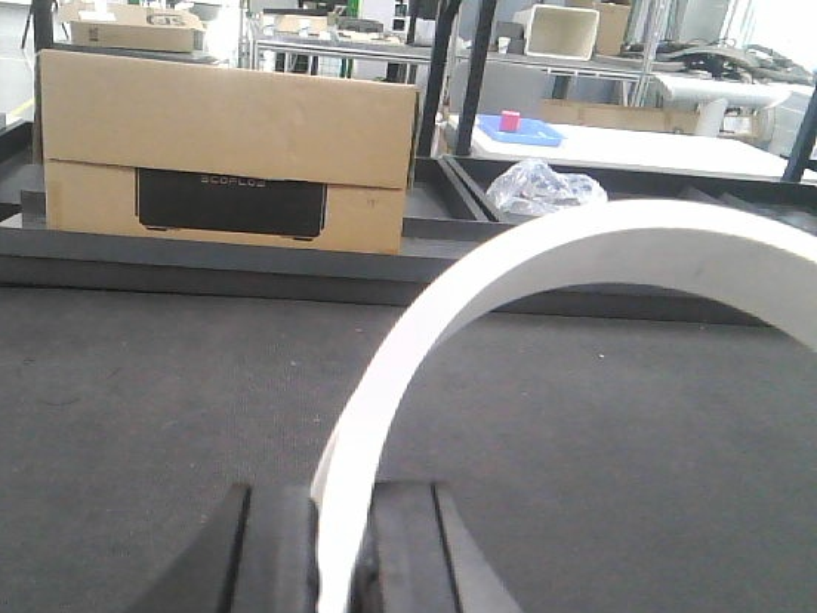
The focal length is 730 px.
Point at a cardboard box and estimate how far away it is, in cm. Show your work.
Location: (210, 154)
Opposite edges: (45, 139), (408, 168)
Apparent size = sqrt((408 - 45)**2 + (168 - 139)**2) = 364 px
Actual size ~ 44.8 cm
Depth = focal length * actual size / apparent size = 730 * 44.8 / 364 = 89.8 cm
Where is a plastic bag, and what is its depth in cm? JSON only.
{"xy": [529, 188], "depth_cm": 175.3}
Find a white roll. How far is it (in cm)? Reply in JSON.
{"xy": [749, 262], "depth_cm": 17.2}
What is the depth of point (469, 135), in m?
1.96
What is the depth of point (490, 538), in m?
0.62
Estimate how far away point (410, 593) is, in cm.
8.0
